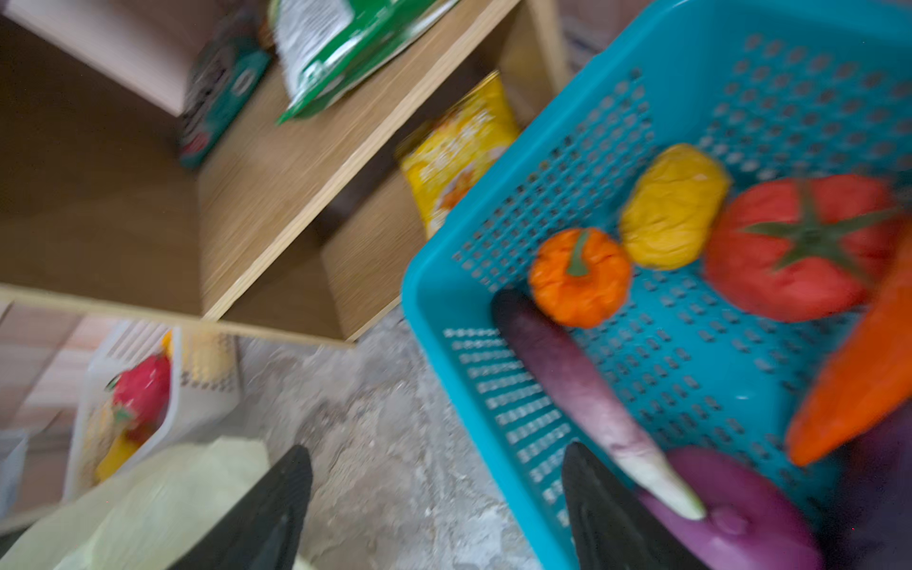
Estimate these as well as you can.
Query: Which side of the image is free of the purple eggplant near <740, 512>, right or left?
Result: left
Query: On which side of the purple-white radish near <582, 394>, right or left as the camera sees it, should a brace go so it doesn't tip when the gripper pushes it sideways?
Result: right
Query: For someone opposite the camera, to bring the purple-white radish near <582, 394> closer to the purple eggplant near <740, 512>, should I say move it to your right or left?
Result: left
